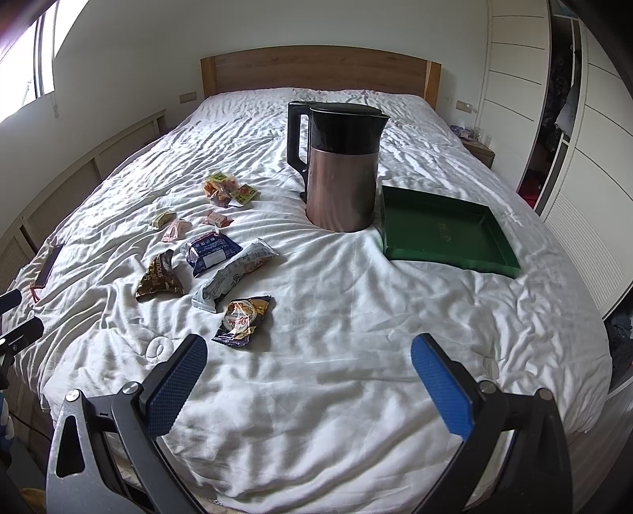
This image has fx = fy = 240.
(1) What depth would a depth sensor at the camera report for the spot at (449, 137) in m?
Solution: 1.078 m
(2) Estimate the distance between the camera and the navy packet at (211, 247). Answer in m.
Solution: 0.392 m
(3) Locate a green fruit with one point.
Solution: green fruit not found
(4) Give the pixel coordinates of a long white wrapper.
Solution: (234, 276)
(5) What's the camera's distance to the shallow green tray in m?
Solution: 0.453 m
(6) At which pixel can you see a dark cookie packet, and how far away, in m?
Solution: (243, 321), 0.297 m
